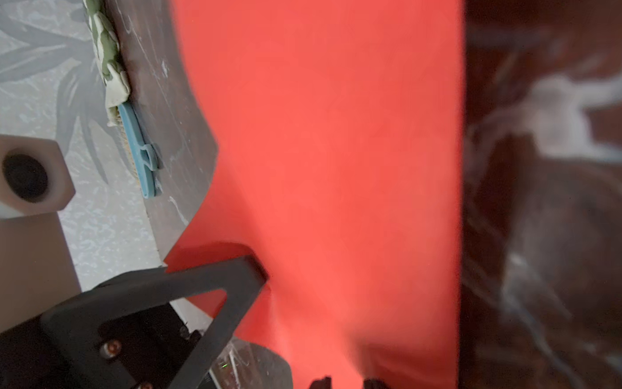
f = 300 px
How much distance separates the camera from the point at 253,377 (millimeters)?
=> Approximately 220 mm
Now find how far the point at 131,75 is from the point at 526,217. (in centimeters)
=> Approximately 37.5 cm
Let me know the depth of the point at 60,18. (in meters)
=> Approximately 0.523 m
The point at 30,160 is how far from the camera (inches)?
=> Approximately 5.9 in
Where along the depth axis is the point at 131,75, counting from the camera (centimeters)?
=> Approximately 33.4 cm
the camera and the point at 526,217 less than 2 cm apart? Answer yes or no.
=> No
